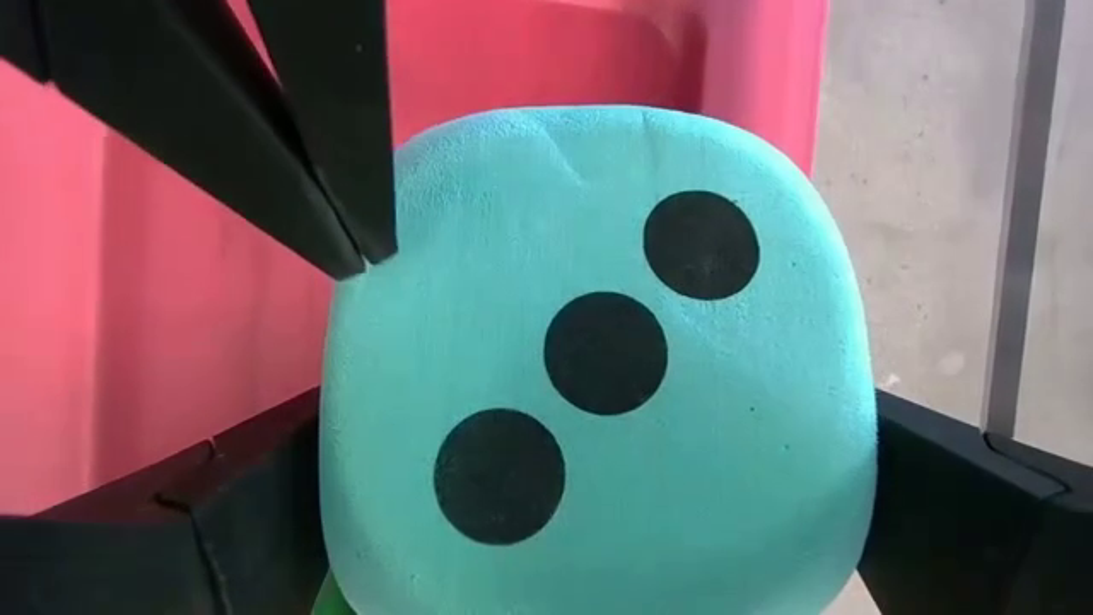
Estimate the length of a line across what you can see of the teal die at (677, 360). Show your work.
Actual size ≈ 7.5 cm
Edge pixels: (327, 360), (868, 360)
Size in the image = 868 − 327 = 541 px
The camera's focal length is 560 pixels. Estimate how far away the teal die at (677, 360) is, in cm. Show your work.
Distance = focal length × actual size ÷ size in the image = 560 × 7.5 ÷ 541 = 7.8 cm
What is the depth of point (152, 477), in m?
0.065
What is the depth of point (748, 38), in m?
0.160
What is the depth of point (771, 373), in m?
0.076
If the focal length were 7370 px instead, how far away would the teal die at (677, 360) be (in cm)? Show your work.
Distance = focal length × actual size ÷ size in the image = 7370 × 7.5 ÷ 541 = 102.2 cm
